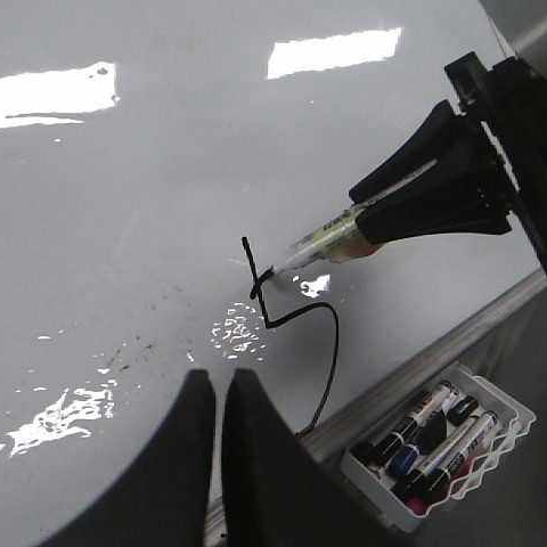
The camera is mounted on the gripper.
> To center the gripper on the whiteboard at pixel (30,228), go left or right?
left
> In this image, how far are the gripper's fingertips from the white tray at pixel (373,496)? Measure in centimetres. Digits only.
44.6
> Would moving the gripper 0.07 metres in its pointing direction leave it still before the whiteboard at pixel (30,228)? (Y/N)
Y
